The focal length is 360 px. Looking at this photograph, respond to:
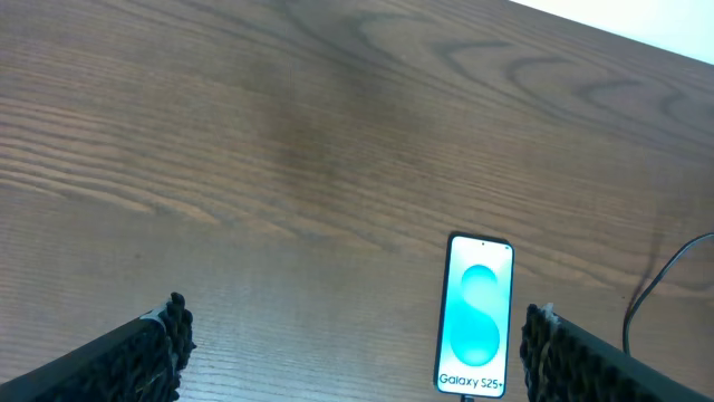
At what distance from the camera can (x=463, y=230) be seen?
39.8cm

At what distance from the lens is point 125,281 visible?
319 mm

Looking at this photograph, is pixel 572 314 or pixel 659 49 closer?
pixel 572 314

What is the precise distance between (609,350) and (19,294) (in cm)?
40.9

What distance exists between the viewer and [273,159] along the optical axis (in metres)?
0.369

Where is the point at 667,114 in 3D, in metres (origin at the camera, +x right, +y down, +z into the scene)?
(0.426, -0.120, 0.498)

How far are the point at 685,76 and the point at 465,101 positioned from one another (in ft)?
1.183

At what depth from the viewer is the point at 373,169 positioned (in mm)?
389

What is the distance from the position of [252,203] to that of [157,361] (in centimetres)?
27.8

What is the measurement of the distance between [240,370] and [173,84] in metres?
0.283

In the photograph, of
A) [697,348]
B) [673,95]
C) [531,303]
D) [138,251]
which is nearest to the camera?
[138,251]

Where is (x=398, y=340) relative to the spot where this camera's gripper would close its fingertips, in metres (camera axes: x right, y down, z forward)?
(0.039, 0.105, 0.266)

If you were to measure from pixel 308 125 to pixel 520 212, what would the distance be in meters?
0.259

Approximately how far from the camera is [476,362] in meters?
0.370

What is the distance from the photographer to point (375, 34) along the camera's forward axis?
0.421 metres

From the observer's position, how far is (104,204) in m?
0.327

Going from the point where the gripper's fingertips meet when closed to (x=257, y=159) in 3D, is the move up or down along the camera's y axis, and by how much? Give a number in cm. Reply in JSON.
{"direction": "up", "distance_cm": 7.6}

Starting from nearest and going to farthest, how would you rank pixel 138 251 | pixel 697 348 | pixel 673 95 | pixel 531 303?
pixel 138 251
pixel 531 303
pixel 697 348
pixel 673 95

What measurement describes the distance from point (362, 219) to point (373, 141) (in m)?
0.087

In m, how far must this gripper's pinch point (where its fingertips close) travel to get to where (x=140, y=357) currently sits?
0.050

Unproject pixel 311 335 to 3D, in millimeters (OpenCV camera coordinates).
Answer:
(-46, 128, 345)

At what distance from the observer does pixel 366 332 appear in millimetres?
356

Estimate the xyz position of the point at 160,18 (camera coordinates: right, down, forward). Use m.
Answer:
(-0.207, -0.188, 0.370)

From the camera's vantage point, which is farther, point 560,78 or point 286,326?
point 560,78

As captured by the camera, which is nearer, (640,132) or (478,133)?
(478,133)

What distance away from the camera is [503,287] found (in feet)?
1.276

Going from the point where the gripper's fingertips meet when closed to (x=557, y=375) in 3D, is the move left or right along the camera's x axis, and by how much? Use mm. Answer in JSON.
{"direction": "right", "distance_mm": 48}
